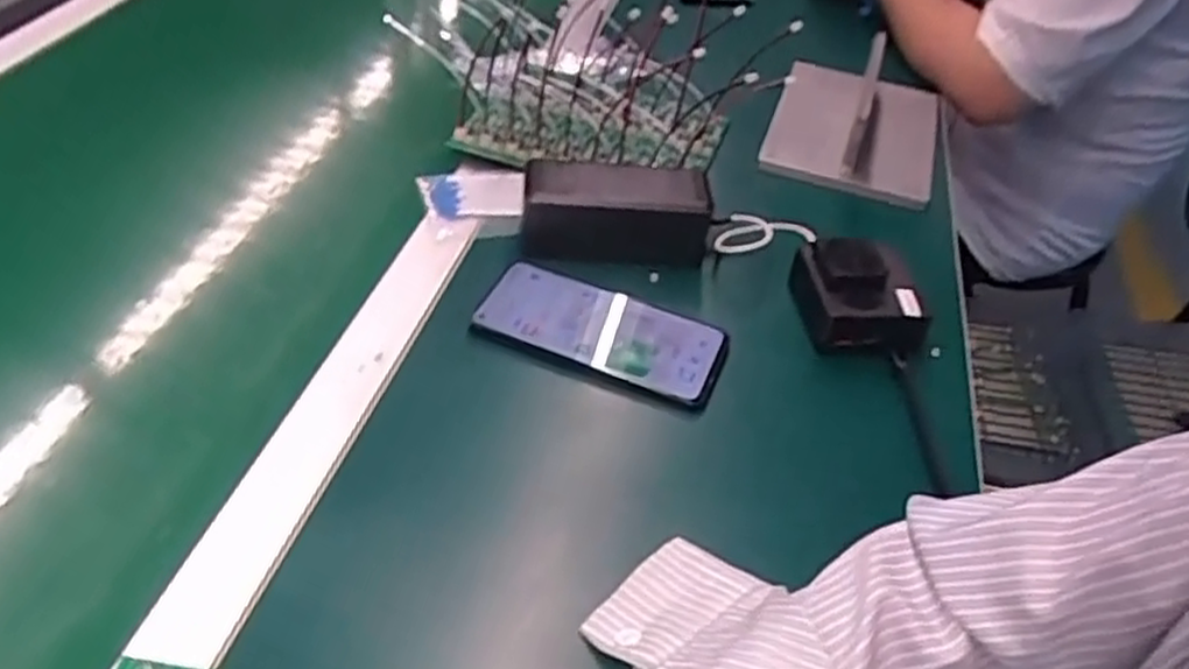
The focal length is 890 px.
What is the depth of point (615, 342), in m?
0.566
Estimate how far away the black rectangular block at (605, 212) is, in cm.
63.0
